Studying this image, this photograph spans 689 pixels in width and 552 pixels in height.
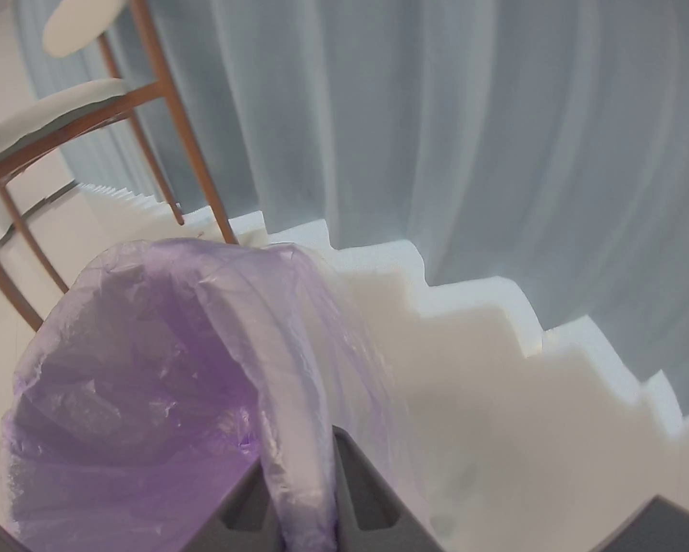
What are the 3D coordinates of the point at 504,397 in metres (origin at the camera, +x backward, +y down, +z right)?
(-0.307, 0.168, 0.239)

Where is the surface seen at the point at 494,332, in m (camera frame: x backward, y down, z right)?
(-0.387, 0.089, 0.258)

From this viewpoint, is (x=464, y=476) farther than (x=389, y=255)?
No

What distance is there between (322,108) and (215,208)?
0.916 feet

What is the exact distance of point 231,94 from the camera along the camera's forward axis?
0.386 metres

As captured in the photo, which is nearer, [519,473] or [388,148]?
[519,473]

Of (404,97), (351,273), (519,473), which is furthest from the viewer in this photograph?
(351,273)

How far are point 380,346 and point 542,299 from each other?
29.2 cm

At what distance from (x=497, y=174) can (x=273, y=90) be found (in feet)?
1.247

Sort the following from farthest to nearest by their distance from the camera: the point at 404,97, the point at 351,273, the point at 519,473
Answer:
the point at 351,273
the point at 404,97
the point at 519,473

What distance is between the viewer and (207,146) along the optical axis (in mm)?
444

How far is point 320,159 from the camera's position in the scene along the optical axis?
481 millimetres

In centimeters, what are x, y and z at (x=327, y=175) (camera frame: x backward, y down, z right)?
(-42.3, -17.5, -2.6)

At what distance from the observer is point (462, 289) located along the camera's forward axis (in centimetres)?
44.7

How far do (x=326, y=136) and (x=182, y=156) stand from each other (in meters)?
0.467

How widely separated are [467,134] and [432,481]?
0.418 metres

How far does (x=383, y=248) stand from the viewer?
532 millimetres

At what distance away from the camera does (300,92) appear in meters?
0.385

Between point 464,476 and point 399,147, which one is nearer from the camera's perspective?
point 464,476

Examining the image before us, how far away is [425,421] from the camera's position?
28.9 cm

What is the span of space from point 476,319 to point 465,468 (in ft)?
0.792

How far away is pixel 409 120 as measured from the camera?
1.168 ft

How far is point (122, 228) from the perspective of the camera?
0.736m
